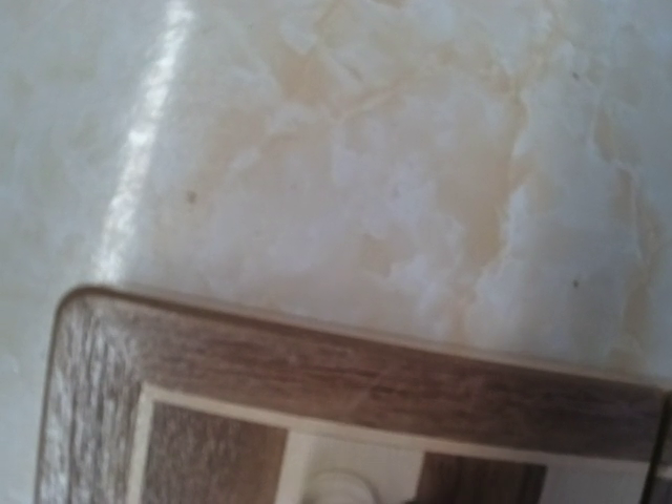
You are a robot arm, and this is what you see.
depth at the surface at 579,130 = 14.0 cm.
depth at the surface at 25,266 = 13.4 cm.
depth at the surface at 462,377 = 11.2 cm.
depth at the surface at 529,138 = 14.0 cm.
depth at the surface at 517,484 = 11.1 cm.
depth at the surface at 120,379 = 11.0 cm.
